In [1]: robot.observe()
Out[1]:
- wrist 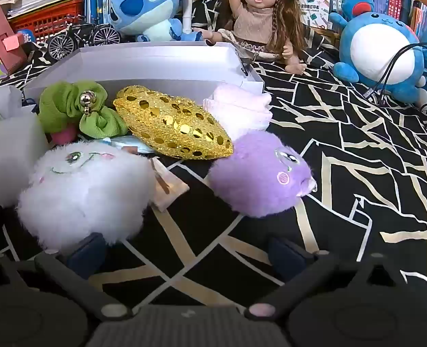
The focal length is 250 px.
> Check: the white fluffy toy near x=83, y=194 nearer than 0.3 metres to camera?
yes
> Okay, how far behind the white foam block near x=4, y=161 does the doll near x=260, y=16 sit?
0.306 metres
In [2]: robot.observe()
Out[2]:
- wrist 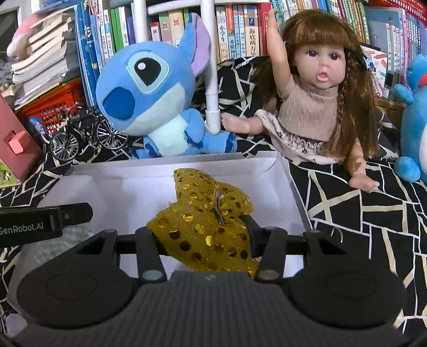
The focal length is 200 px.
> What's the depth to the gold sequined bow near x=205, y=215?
0.112 metres
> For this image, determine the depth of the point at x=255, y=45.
0.286 metres
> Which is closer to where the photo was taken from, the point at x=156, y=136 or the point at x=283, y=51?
the point at x=283, y=51
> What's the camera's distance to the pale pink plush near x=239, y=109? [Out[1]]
0.208 metres
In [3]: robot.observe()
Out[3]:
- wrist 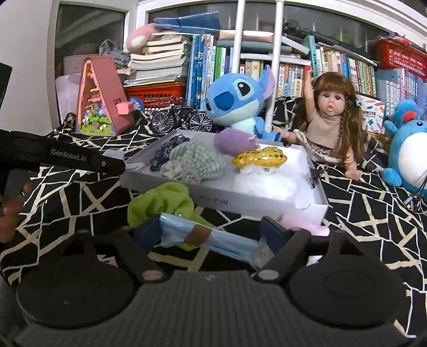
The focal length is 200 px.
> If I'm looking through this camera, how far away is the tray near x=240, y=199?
0.239 metres
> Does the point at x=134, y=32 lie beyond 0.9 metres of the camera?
no
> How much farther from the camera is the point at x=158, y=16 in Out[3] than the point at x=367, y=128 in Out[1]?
0.388 metres
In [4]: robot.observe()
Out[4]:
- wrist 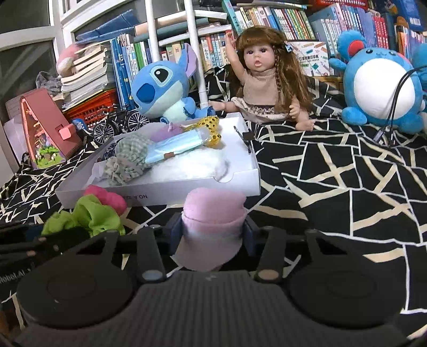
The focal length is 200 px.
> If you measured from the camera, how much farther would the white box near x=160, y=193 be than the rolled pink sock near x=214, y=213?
0.102 metres
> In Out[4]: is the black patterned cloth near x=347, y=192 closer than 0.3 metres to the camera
yes
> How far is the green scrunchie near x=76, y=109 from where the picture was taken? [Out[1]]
0.185 metres
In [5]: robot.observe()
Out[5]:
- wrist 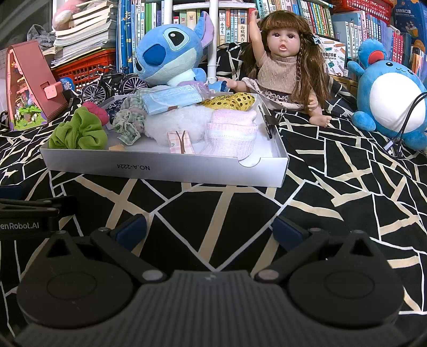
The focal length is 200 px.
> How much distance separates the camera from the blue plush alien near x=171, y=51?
0.306 metres
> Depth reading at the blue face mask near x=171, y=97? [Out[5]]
0.240 metres
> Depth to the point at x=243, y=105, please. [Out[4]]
0.443 metres
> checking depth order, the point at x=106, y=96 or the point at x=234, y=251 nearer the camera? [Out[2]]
the point at x=234, y=251
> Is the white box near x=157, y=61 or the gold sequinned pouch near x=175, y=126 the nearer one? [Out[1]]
the gold sequinned pouch
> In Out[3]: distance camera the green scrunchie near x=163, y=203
0.179 metres
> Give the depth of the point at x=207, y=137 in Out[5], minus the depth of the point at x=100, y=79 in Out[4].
-0.245 metres
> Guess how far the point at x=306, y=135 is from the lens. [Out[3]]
0.445 metres
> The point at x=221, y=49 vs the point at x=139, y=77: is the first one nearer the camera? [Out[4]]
no
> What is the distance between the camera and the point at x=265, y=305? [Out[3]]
0.042 metres
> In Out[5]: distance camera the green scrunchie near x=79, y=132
0.213 metres
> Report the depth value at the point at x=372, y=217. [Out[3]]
0.237 metres
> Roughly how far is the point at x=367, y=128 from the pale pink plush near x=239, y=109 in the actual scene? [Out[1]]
0.213 metres
